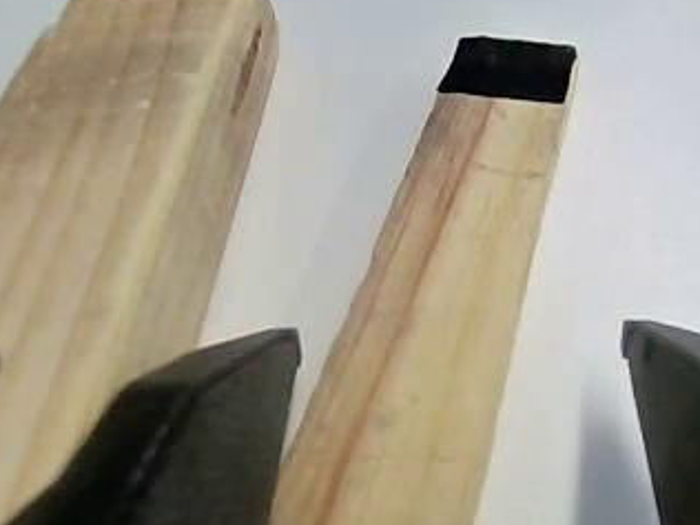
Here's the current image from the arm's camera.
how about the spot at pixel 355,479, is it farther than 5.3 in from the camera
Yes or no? No
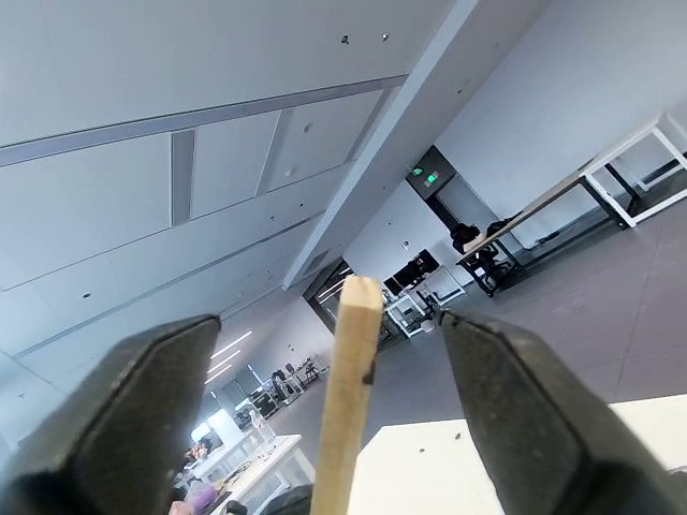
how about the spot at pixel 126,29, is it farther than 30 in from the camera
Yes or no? Yes
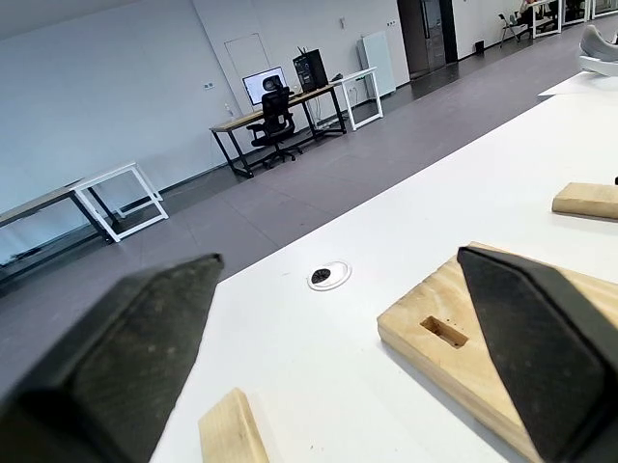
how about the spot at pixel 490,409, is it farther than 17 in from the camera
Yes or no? No
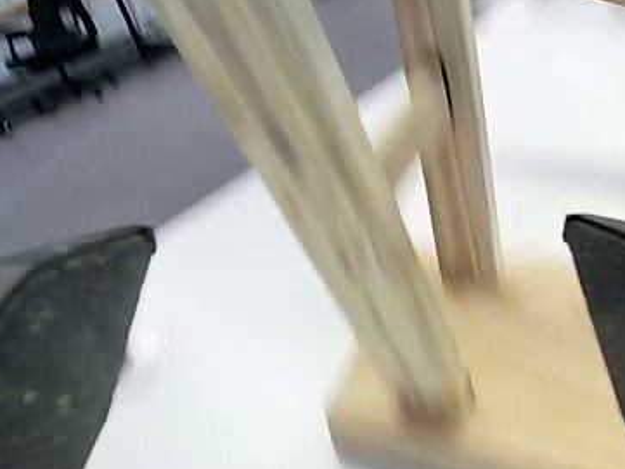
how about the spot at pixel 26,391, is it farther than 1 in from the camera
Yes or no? Yes
